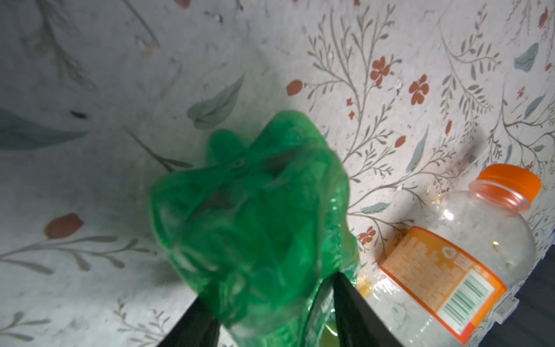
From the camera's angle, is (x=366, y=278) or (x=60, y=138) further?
(x=366, y=278)

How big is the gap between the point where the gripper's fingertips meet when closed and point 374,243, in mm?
93

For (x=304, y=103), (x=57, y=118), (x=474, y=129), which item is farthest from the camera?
(x=474, y=129)

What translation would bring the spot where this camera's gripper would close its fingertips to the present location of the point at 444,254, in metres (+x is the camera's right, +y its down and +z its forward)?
(0.099, -0.005, 0.020)

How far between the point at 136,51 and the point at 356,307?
0.365 feet

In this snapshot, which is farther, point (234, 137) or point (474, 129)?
point (474, 129)

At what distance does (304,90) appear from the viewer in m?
0.088

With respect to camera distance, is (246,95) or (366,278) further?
(366,278)

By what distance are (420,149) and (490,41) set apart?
0.077 metres

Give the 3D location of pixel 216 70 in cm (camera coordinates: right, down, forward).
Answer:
(-2.2, -3.6, 7.2)

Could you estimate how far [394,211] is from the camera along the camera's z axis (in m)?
0.147

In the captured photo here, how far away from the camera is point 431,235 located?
12.6cm

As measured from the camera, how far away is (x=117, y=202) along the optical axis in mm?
73

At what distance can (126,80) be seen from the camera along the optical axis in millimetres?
63

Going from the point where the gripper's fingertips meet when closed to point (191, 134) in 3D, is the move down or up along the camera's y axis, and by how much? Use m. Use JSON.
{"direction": "up", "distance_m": 0.065}

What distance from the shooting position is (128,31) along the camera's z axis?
0.195ft

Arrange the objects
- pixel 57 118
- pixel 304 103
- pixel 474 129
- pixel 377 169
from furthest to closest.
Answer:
pixel 474 129
pixel 377 169
pixel 304 103
pixel 57 118

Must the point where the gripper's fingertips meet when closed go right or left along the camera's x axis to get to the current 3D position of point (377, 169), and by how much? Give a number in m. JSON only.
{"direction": "right", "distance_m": 0.064}

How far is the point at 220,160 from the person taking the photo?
82 mm

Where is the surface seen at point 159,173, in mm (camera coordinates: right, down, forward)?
(-46, 0, 76)

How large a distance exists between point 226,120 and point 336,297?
0.087m

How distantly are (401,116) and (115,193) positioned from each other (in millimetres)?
148

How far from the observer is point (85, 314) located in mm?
82

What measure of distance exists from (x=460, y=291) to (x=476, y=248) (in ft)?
0.087

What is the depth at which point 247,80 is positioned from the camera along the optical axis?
0.254 ft

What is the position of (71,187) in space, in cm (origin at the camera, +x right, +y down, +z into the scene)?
(-7.0, 0.4, 6.6)

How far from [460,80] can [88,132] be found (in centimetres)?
20.0
